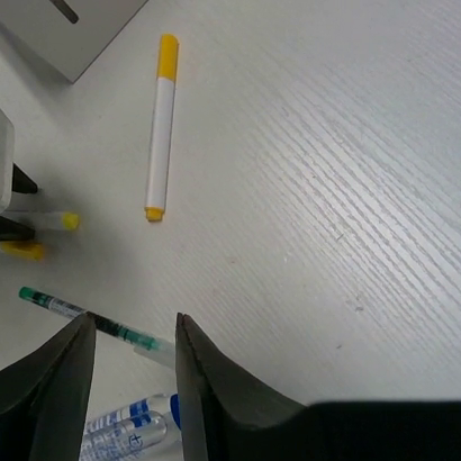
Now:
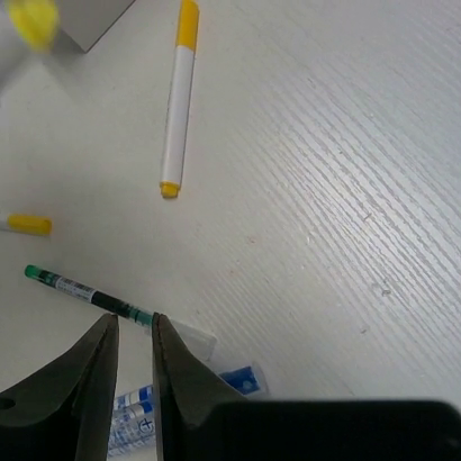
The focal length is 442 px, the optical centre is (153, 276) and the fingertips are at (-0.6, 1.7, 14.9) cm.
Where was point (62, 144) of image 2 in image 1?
[52, 171]
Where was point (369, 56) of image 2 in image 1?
[337, 86]
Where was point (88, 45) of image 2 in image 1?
[74, 76]
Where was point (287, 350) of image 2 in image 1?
[267, 365]
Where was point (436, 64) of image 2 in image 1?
[400, 93]
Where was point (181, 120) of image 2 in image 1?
[164, 148]
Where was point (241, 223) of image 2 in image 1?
[222, 244]
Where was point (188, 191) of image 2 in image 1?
[171, 215]
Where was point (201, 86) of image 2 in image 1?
[182, 115]
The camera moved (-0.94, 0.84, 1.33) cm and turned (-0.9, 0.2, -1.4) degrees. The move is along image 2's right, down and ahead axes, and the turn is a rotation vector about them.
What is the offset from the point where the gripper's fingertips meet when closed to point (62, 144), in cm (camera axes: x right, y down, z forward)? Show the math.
In image 1: (52, 171)
Lens distortion: small
Without the rotation = (52, 171) rotated by (0.9, -0.2, 1.4) degrees = (53, 161)
Parallax in y = 161 - 144 = 17 px
Pixels from centre = 161 - 276 = -115 px
Depth = (focal length * move down - pixels from centre * move ahead) / parallax = (442 * 0.84 - (-115) * 1.33) / 17 = (371.28 - (-152.95)) / 17 = 524.23 / 17 = 30.8 cm
Right of the camera = (x - centre x) * depth / focal length = (62 - 153) * 30.8 / 442 = -6.3 cm
Down from the camera = (y - centre y) * depth / focal length = (144 - 276) * 30.8 / 442 = -9.2 cm
Offset = (right, down, depth) - fingertips = (-6.3, -9.2, 30.8) - (-0.6, 1.7, 14.9) = (-5.7, -10.9, 15.9) cm
Is that point where the fingertips would close? no
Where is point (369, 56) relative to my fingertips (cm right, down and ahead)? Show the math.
In image 1: (337, 86)
Lens distortion: small
Without the rotation = (337, 86) rotated by (0.9, -0.2, 1.4) degrees = (341, 83)
Parallax in x = 341 - 369 = -28 px
Pixels from centre = 341 - 153 = 188 px
Depth = (focal length * move right - pixels from centre * move ahead) / parallax = (442 * (-0.94) - 188 * 1.33) / (-28) = (-415.48 - 250.04) / (-28) = -665.52 / (-28) = 23.8 cm
Right of the camera ≈ 11.8 cm
Down from the camera ≈ -12.0 cm
Offset = (right, down, depth) - fingertips = (11.8, -12.0, 23.8) - (-0.6, 1.7, 14.9) = (12.4, -13.7, 8.9) cm
Is that point where the fingertips would close? no
